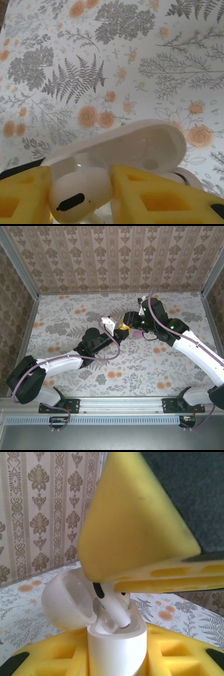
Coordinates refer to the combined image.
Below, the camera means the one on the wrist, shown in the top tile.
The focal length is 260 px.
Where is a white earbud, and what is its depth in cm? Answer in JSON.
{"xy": [72, 200], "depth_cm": 8.3}
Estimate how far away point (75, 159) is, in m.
0.099
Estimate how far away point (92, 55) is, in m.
0.494
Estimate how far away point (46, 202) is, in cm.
8.1
